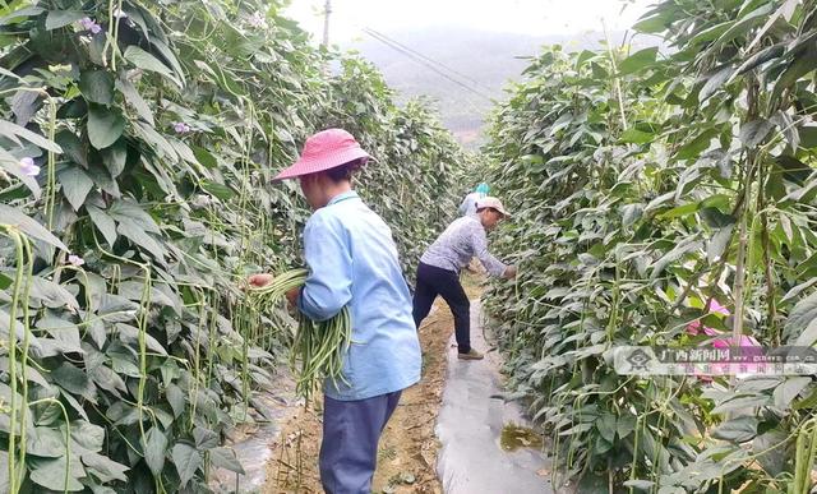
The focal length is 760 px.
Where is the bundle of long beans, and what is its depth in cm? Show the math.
Position in the image: (310, 336)
Edge pixels: (280, 275), (335, 384)
Size in the image = sqrt((335 - 280)**2 + (384 - 275)**2) = 122 px
Actual size ~ 41.2 cm
Depth = focal length * actual size / size in the image = 760 * 41.2 / 122 = 256.7 cm
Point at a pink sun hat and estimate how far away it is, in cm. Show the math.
Position in the image: (324, 153)
Edge pixels: (272, 179), (356, 141)
Size in the image = sqrt((356 - 272)**2 + (179 - 141)**2) = 92 px
Actual size ~ 32.4 cm
Depth = focal length * actual size / size in the image = 760 * 32.4 / 92 = 267.7 cm
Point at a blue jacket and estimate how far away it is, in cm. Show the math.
Position in the image: (367, 294)
Edge pixels: (336, 197), (387, 391)
Size in the image = sqrt((387 - 336)**2 + (391 - 197)**2) = 201 px
Actual size ~ 68.0 cm
Depth = focal length * actual size / size in the image = 760 * 68.0 / 201 = 257.1 cm
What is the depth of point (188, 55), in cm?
210.6
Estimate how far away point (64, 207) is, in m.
1.816
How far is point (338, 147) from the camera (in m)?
2.676
